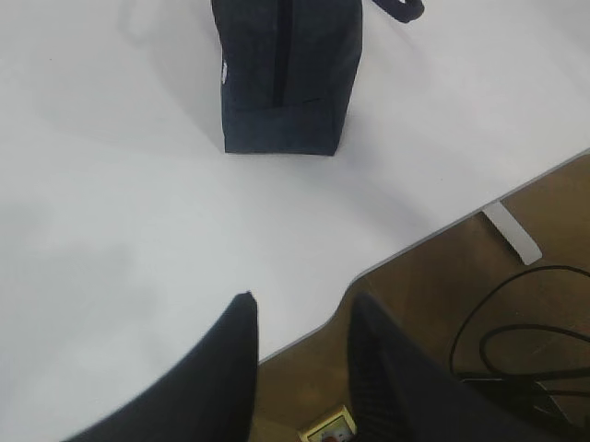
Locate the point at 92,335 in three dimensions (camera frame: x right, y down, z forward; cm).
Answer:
(-15.6, 10.0, 35.2)

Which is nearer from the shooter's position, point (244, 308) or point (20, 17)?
point (244, 308)

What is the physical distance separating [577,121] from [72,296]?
20.09 inches

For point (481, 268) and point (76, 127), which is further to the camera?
point (481, 268)

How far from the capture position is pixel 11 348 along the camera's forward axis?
0.35m

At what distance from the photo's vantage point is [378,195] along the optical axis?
429 mm

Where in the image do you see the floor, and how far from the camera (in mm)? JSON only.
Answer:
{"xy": [433, 286], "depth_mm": 1103}

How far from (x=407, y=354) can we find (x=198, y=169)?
359 mm

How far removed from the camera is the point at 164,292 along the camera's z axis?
0.37 m

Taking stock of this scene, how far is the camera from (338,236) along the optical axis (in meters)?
0.41

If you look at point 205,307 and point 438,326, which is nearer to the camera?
point 205,307

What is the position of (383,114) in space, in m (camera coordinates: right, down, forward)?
(0.093, -0.095, 0.473)

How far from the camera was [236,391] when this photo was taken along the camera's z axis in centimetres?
8.5

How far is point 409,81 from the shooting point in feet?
1.62

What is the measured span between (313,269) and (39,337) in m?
0.22

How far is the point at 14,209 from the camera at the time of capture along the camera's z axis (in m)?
0.39

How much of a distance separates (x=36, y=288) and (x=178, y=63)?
0.838 feet

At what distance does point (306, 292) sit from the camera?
380 mm
